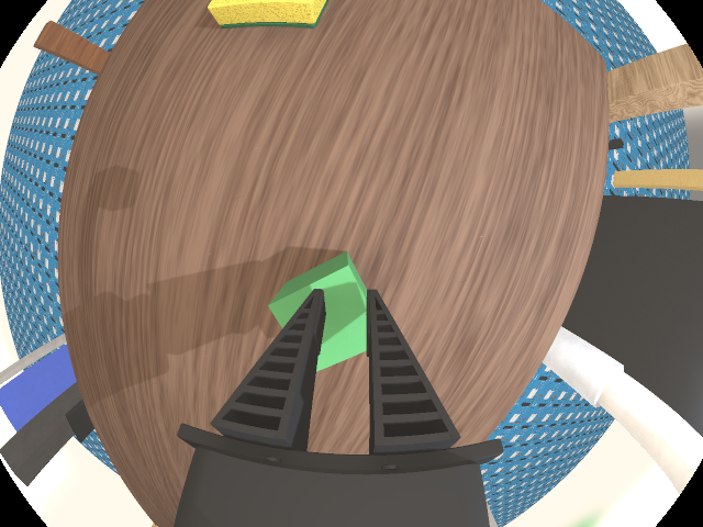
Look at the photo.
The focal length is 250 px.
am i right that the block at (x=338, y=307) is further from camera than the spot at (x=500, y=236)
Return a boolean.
False
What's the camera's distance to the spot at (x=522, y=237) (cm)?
18.8 cm
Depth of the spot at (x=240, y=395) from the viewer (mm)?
68 mm
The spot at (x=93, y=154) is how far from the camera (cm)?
15.3 cm
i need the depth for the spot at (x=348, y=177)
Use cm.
17.5 cm
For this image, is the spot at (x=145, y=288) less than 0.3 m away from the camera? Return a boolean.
True
